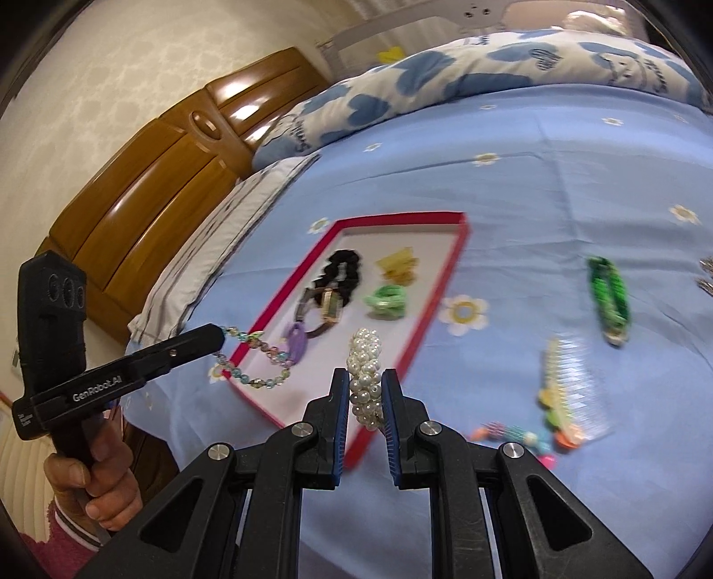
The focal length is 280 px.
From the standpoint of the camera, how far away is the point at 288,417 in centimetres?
25.0

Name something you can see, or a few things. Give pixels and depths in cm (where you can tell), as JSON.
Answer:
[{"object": "pearl scrunchie", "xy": [366, 370], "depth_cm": 12.0}, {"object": "glass bead bracelet", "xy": [256, 361]}]

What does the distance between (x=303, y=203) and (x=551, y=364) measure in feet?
1.917

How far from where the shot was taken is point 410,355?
0.223 meters

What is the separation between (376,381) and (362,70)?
71.43 inches

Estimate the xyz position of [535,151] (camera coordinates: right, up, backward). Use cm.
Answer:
(27.3, 24.3, -31.9)

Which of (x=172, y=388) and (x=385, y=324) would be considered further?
(x=172, y=388)

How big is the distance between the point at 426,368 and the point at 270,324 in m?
0.217

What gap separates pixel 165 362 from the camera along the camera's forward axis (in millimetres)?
131

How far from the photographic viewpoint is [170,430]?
0.330 meters

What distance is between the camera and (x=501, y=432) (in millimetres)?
156

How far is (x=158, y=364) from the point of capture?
124mm

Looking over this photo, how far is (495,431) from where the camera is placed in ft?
0.521

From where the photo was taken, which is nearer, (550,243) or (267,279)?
(550,243)

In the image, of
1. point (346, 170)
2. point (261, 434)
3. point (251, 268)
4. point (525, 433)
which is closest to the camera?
point (525, 433)

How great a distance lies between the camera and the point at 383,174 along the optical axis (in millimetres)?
489

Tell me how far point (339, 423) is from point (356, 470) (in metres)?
0.137

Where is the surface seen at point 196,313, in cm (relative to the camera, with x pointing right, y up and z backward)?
(-37.0, -1.7, -53.2)
